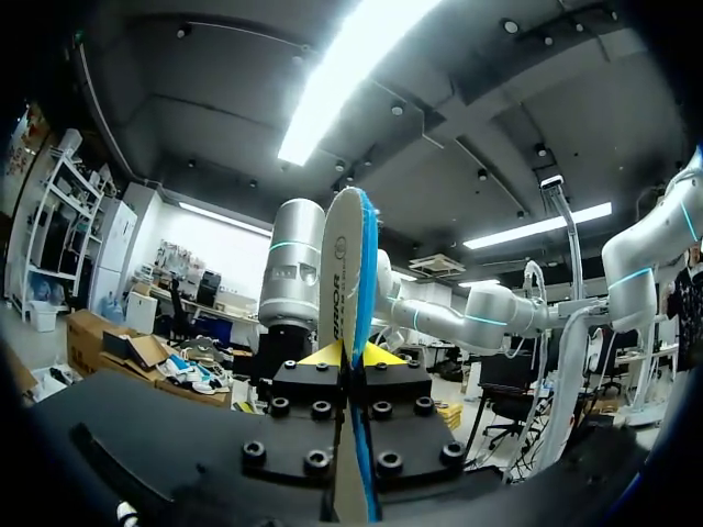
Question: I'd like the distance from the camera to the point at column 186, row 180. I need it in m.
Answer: 3.59 m

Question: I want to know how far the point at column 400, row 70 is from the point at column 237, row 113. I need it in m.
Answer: 2.29 m

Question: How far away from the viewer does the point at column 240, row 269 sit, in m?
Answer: 4.30 m

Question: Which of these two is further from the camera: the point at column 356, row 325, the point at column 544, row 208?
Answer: the point at column 544, row 208

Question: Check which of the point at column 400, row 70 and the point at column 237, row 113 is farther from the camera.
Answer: the point at column 237, row 113

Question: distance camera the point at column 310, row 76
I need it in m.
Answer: 1.93 m

